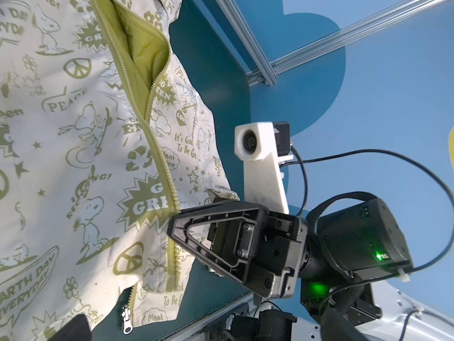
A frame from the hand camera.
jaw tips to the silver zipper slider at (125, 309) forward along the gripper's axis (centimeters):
14.8
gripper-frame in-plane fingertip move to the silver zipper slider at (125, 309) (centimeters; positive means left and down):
(10.1, 18.3)
